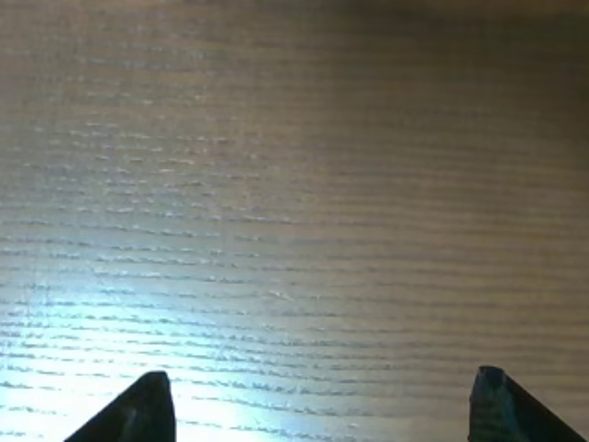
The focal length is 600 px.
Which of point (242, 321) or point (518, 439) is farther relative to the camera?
point (242, 321)

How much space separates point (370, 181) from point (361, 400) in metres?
0.081

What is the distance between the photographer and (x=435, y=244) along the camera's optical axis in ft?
0.710

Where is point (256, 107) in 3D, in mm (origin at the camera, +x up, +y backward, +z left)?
(39, -207, 13)

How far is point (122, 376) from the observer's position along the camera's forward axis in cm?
21.5

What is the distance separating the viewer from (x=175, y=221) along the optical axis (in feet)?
0.689

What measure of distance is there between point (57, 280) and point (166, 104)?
7.2 cm

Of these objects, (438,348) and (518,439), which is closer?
(518,439)

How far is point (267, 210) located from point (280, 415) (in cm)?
7.5

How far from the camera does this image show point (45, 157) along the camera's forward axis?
0.205 metres

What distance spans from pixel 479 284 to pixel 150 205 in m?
0.122

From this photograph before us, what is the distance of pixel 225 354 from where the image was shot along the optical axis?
0.217 metres

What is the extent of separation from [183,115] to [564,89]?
13.8cm

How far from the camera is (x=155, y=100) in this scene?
0.672 ft

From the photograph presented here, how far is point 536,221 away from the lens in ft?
0.715

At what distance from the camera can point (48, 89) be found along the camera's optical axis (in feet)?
0.664

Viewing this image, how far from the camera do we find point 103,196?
0.208m

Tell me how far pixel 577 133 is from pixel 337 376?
0.126 metres

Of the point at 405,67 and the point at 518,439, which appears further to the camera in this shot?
the point at 405,67

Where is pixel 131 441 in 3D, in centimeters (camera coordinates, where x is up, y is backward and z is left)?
(-2.7, -7.6, 2.0)

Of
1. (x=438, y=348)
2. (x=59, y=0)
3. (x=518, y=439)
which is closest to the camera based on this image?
(x=518, y=439)

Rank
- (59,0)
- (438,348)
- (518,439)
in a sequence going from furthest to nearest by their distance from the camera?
(438,348), (59,0), (518,439)

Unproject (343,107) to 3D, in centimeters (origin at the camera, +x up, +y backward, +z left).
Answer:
(4.0, -20.9, -1.7)
